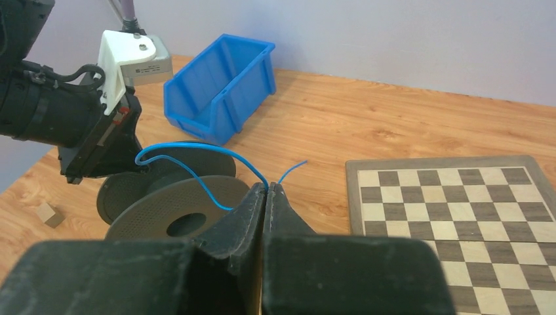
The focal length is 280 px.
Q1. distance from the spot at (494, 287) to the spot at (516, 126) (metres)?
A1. 0.318 meters

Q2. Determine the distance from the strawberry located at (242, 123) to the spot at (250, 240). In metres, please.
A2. Not found

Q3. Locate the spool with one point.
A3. (151, 216)

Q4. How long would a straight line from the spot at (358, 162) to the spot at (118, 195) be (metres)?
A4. 0.372 meters

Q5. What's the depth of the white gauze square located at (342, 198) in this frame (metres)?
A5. Not in this picture

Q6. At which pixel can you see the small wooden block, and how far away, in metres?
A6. (48, 214), 0.536 meters

